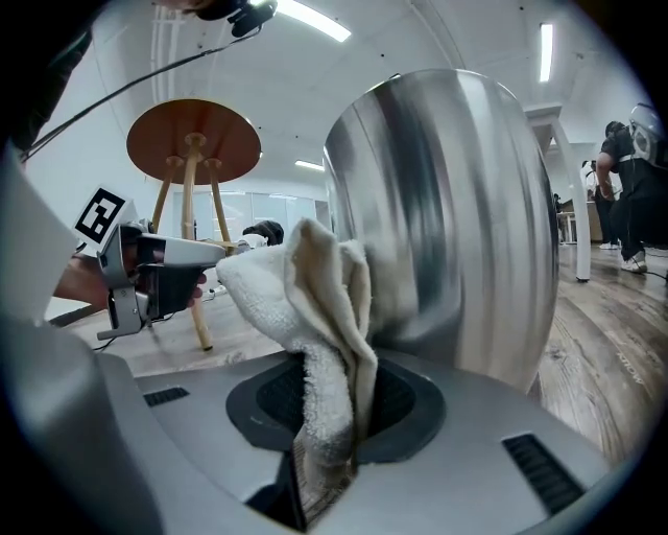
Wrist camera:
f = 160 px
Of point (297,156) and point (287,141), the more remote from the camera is point (297,156).
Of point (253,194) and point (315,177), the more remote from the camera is point (315,177).
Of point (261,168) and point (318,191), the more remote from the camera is point (318,191).
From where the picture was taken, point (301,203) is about 5.08 m away.
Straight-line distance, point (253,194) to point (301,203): 1.60 m.
